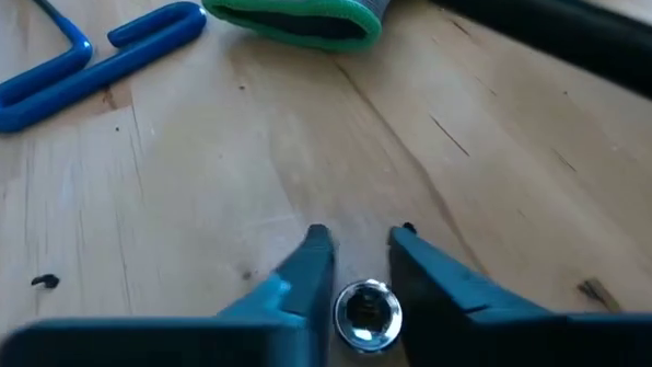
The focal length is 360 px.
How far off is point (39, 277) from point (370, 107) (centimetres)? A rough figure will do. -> 12
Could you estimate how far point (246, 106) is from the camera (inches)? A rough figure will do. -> 6
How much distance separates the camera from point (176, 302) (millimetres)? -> 101
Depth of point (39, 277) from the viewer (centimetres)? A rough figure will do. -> 11
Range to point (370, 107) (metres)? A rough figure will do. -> 0.14
